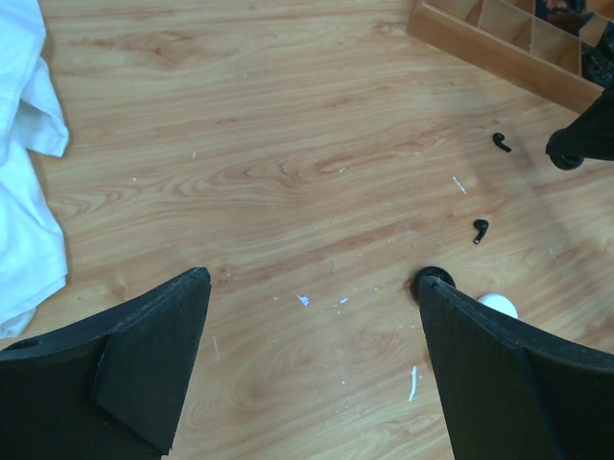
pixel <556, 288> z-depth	46 cm
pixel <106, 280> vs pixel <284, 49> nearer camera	pixel <106, 280>
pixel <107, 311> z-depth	10 cm
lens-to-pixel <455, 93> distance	53 cm
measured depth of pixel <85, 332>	8 cm
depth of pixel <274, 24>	49 cm
